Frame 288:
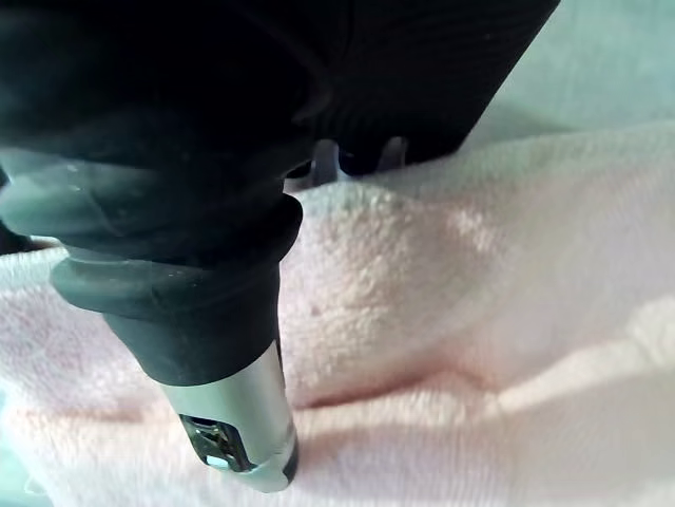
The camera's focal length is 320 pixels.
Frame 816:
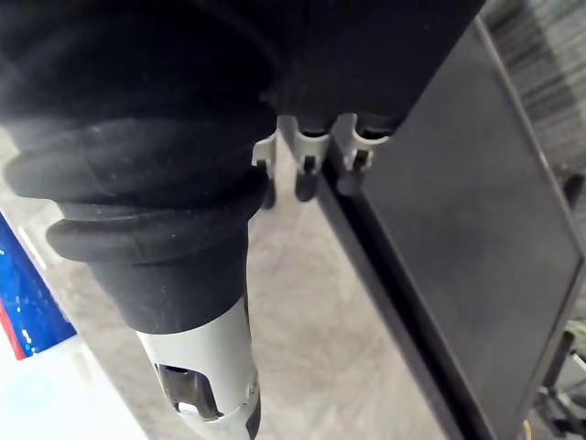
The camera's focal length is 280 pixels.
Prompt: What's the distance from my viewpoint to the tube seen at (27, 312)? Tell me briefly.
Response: 43.2 cm.

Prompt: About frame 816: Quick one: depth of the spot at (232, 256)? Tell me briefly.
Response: Roughly 6.6 cm from the viewpoint.

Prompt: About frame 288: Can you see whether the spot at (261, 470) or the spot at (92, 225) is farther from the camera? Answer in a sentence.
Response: It's the spot at (261, 470).

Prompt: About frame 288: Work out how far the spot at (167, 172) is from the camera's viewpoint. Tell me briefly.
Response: 4.7 cm or so.

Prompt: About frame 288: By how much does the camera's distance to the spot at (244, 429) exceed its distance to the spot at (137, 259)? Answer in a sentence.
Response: The spot at (244, 429) is 2.3 cm farther back.

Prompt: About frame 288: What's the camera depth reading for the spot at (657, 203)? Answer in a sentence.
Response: That's 9.9 cm.

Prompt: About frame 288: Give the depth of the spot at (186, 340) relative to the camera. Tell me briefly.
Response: Depth: 6.0 cm.

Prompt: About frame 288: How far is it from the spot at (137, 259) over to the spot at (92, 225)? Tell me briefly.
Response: ~0.9 cm

